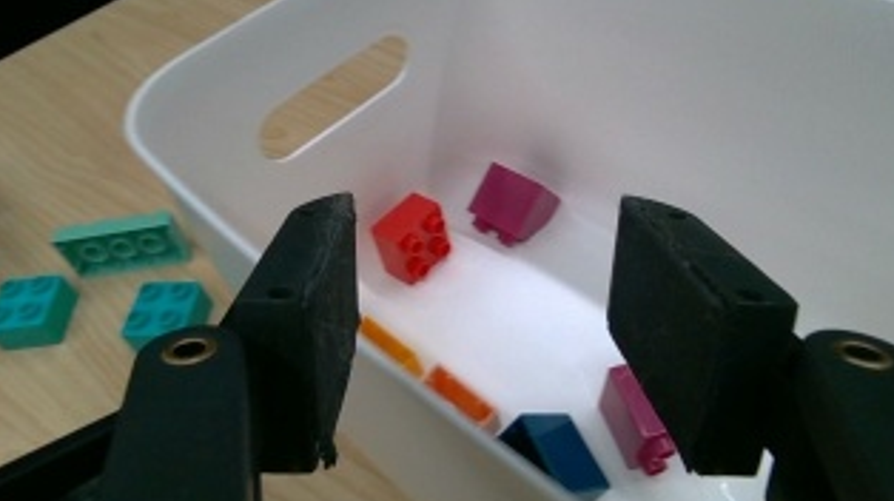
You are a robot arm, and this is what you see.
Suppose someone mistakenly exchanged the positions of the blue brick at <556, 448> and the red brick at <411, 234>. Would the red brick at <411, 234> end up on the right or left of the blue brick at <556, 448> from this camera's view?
right
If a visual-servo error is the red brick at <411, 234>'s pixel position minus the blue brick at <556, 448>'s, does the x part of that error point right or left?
left
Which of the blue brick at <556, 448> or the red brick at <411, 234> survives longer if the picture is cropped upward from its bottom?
the red brick
